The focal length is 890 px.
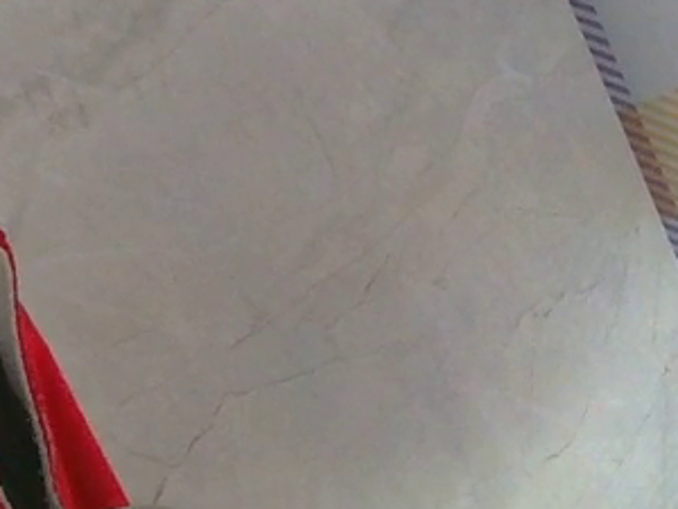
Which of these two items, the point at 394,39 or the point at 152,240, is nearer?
the point at 152,240

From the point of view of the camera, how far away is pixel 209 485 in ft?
0.942

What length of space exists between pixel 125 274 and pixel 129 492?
6.9cm

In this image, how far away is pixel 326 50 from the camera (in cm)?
39.4

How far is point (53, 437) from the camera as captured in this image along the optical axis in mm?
200

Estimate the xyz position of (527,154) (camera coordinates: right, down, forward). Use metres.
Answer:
(0.100, -0.054, 0.508)

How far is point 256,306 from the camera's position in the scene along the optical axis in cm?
32.4

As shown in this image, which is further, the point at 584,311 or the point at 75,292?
the point at 584,311

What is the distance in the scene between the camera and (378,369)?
1.207ft

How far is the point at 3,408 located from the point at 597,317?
40.6cm

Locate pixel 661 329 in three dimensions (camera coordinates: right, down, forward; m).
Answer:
(0.196, 0.047, 0.584)

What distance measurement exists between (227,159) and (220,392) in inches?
3.47

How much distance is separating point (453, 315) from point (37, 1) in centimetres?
23.0

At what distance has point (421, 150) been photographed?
0.431 meters

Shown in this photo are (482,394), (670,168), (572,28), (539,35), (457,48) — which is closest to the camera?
(482,394)

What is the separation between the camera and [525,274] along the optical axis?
47.5cm

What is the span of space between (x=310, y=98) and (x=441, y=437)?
15.5 cm

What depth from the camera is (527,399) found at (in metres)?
0.448

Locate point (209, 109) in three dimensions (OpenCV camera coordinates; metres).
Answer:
(-0.049, -0.054, 0.331)

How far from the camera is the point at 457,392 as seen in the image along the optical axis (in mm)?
406

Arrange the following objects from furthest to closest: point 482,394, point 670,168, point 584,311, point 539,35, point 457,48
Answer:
point 670,168, point 539,35, point 584,311, point 457,48, point 482,394

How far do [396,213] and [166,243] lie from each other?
0.443 ft

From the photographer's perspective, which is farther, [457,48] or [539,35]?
[539,35]
